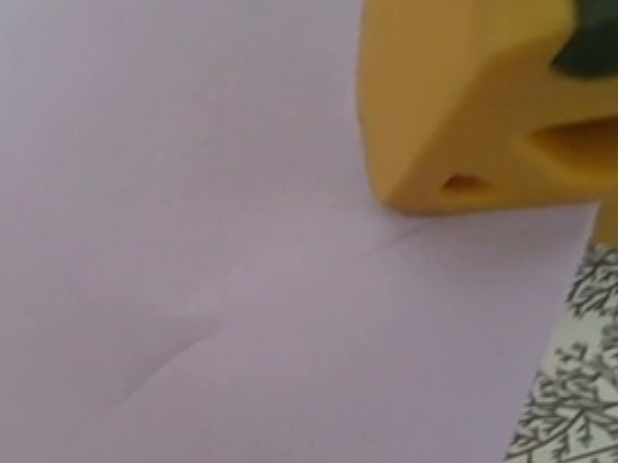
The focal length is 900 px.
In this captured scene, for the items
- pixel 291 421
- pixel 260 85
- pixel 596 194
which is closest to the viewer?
pixel 596 194

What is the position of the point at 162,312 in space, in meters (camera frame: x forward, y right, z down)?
(0.109, -0.018, 0.010)

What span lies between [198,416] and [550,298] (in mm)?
40

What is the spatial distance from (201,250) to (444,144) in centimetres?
5.1

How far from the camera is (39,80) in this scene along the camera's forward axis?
0.421 feet

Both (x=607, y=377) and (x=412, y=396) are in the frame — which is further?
(x=607, y=377)

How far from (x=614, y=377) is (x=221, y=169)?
58mm

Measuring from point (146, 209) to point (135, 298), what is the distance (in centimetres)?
1.2

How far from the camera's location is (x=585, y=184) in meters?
0.07

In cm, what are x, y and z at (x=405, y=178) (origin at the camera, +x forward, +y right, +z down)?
(7.6, 0.8, -0.4)

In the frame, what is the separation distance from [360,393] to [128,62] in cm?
6.3

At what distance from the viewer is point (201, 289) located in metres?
0.11

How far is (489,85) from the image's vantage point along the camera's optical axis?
5.6 centimetres

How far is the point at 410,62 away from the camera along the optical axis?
2.78 inches

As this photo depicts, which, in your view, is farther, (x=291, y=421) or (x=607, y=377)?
(x=607, y=377)

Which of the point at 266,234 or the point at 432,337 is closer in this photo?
the point at 432,337

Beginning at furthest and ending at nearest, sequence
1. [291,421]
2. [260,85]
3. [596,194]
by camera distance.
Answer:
1. [260,85]
2. [291,421]
3. [596,194]

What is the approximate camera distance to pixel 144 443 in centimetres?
10.1

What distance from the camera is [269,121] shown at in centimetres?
11.7

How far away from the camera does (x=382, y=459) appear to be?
8.4cm

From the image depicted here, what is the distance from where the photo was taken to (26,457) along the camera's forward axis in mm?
108

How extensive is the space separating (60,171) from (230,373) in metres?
0.04

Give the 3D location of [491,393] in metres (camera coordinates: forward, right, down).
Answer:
(0.082, 0.016, 0.015)
